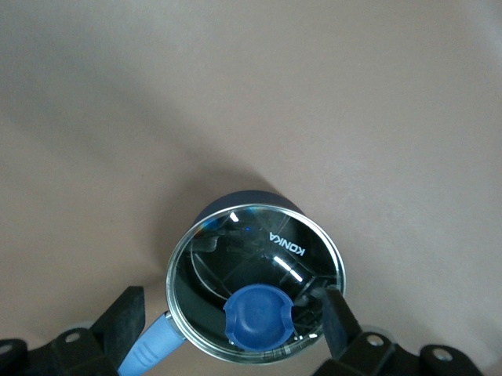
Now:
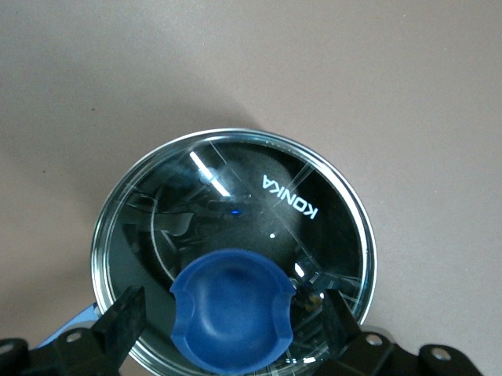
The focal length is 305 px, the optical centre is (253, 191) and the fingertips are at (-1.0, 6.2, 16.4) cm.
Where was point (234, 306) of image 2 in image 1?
[259, 313]
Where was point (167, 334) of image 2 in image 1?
[212, 329]
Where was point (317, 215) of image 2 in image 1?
[304, 252]
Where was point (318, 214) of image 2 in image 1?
[305, 252]
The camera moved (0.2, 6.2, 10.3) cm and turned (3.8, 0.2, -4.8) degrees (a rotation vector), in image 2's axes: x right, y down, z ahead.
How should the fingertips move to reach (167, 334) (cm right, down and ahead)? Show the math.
Same point in image 1: (212, 329)
Lens distortion: small
With the camera's turn undone = (212, 329) rotated by (-3.8, -0.2, 4.8) degrees = (197, 350)
Parallax in x = 197 - 167 = 30 px
Pixels from centre = 197 - 253 = -56 px
Depth = (focal length * move right - pixels from centre * move ahead) / parallax = (305 * 0.2 - (-56) * 10.3) / 30 = (61 - (-576.8)) / 30 = 637.8 / 30 = 21.3 cm
Right of the camera = (x - centre x) * depth / focal length = (167 - 253) * 21.3 / 305 = -6.0 cm
Down from the camera = (y - centre y) * depth / focal length = (334 - 191) * 21.3 / 305 = 10.0 cm
Offset = (right, down, depth) - fingertips = (-6.0, 10.0, 21.3) - (-1.0, 6.2, 16.4) = (-5.0, 3.8, 4.9) cm
Is that point where the fingertips would close? no
